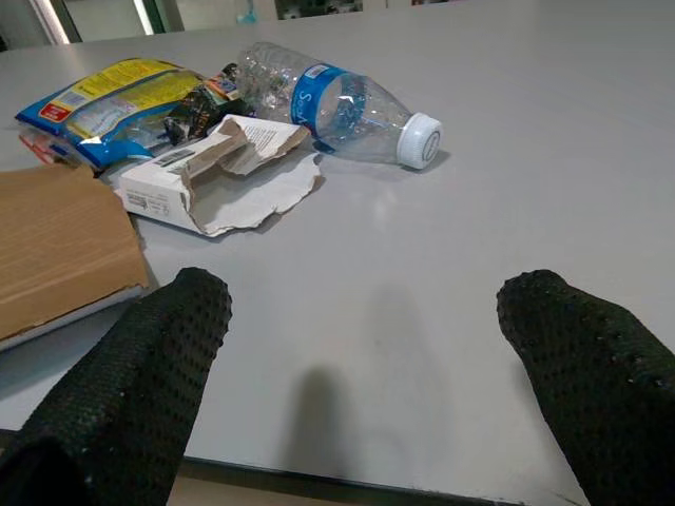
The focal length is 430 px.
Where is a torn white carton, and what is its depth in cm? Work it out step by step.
Position in the image: (205, 187)
Opposite edges: (155, 217), (304, 138)
Span in the image = sqrt((304 - 155)^2 + (217 - 138)^2) = 169 px
True span ≈ 10.6 cm
Depth = focal length * true span / span in the image = 430 * 10.6 / 169 = 27.0 cm
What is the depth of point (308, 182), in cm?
26.7
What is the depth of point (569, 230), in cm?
20.0
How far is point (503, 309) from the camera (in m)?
0.102
